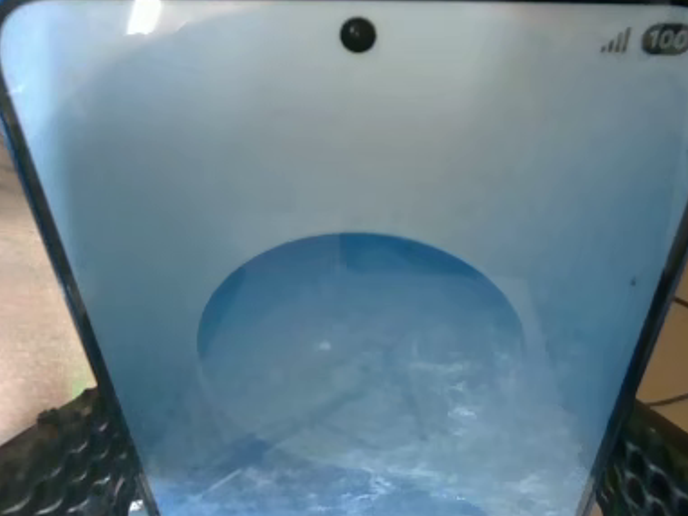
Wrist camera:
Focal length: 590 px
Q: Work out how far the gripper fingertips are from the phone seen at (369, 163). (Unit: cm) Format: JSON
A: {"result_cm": 5.1}
